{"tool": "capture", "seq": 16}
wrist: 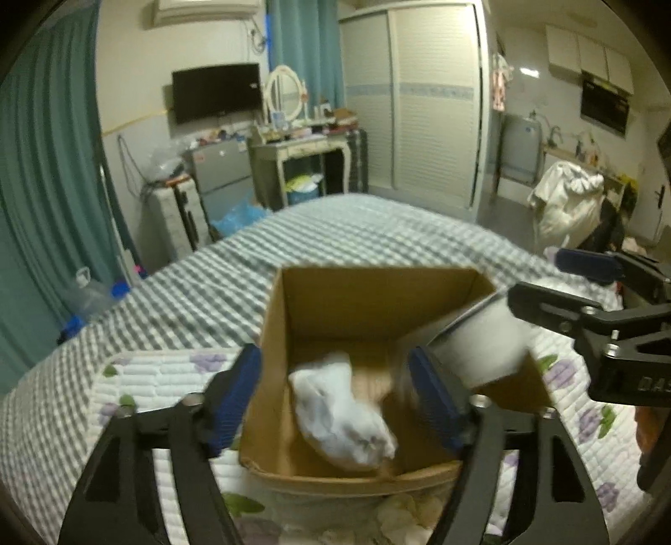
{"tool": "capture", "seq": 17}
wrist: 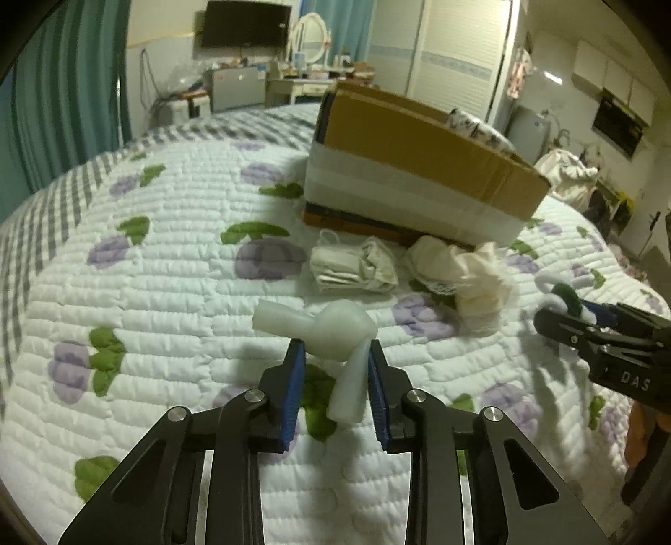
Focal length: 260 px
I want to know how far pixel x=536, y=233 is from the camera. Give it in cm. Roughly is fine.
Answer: 27cm
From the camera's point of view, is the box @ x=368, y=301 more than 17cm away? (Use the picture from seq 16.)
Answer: Yes
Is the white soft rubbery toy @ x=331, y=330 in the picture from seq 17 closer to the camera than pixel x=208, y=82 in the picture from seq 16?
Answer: Yes
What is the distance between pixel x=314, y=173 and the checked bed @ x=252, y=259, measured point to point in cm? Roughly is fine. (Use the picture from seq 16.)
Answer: 206cm
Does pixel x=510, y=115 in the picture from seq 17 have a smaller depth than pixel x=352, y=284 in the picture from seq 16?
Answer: No
